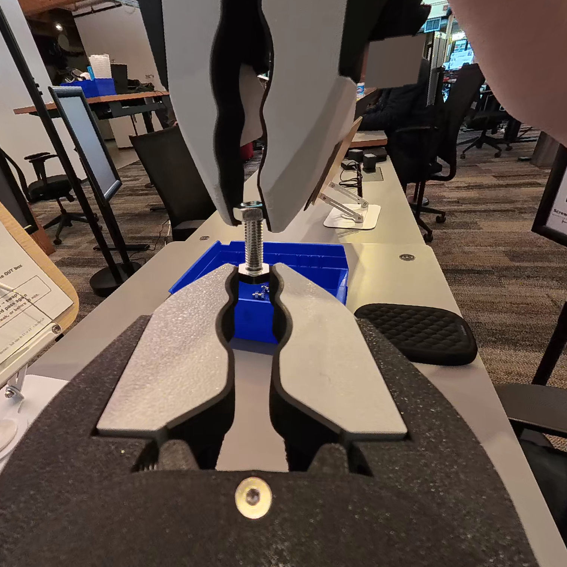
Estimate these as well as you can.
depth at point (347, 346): 8.7 cm.
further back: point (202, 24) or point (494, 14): Point (494, 14).
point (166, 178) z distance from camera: 140.3 cm.
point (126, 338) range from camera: 8.2 cm.
